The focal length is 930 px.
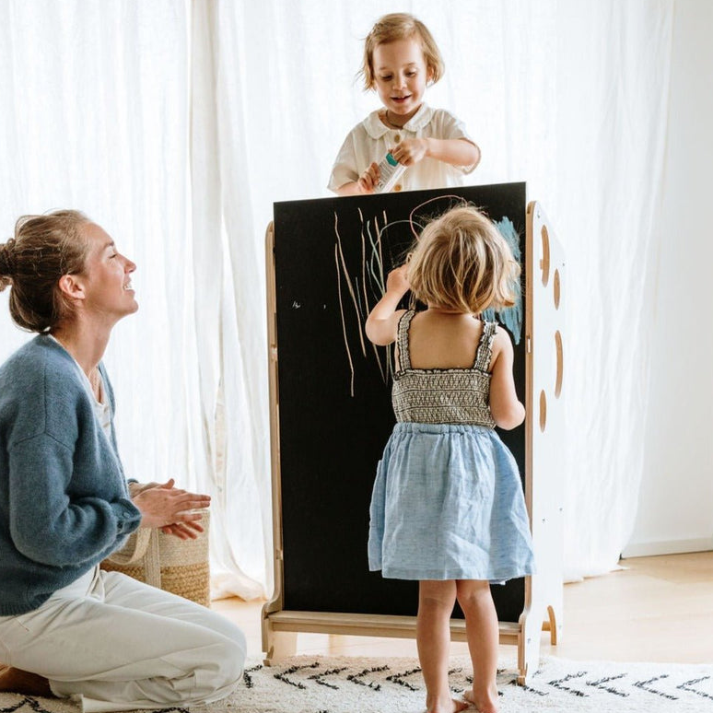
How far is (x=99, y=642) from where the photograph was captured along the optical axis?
5.05ft

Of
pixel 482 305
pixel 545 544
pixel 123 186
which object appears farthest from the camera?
pixel 123 186

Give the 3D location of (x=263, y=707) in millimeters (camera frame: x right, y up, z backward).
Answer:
(-163, -617, -1630)

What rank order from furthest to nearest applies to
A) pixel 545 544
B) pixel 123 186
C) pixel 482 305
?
pixel 123 186 > pixel 545 544 > pixel 482 305

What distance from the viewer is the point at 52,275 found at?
159 cm

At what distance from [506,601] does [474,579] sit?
0.29 meters

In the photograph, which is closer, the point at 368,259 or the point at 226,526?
the point at 368,259

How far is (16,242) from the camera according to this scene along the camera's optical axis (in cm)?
159

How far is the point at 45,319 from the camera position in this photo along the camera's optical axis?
1.62 metres

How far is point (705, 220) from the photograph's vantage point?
2.91m

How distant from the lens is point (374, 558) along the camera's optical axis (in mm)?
1647

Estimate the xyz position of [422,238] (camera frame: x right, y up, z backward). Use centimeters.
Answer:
(12, 21, -162)

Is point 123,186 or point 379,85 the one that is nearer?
point 379,85

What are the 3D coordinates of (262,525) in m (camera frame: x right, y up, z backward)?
(-0.26, -0.47, -2.56)

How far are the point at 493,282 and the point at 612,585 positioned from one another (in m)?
1.36

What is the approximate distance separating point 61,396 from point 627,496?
6.07 feet

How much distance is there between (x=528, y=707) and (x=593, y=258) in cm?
144

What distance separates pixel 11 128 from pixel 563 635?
70.8 inches

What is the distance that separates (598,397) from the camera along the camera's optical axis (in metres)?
2.68

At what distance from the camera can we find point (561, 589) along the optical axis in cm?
214

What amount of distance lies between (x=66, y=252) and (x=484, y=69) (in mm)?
1420

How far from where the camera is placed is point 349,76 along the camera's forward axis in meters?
2.53

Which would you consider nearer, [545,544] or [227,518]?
[545,544]
